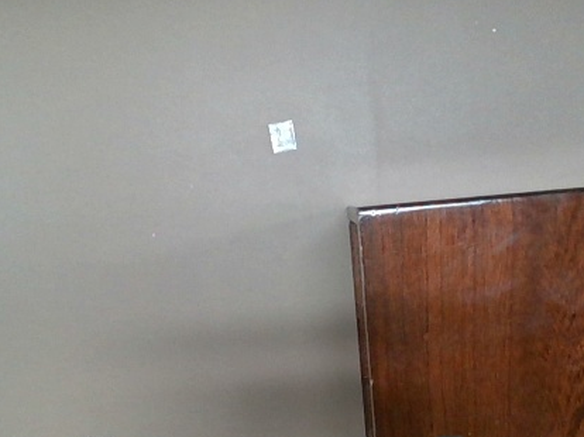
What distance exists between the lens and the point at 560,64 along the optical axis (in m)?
0.537

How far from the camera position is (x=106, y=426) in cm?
56.8

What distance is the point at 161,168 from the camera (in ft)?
1.840

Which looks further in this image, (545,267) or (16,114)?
(16,114)

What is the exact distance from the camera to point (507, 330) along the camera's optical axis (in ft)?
1.111

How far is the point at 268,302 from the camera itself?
21.90 inches

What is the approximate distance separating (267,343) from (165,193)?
18.5cm

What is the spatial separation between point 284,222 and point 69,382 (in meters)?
0.287

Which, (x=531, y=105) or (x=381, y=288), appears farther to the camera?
(x=531, y=105)

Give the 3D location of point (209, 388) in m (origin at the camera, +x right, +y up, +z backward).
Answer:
(-0.087, -0.178, -0.561)

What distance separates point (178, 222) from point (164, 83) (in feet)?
0.456

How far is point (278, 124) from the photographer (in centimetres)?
55.4

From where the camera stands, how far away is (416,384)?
0.342 meters

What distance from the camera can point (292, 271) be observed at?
21.84 inches

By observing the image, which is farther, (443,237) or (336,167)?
(336,167)

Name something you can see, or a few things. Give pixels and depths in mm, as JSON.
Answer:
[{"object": "box", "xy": [556, 368], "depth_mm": 337}, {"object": "small white tag", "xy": [284, 136], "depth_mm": 553}]

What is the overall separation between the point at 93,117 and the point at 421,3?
343mm

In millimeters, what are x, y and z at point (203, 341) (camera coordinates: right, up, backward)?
(-92, -129, -561)
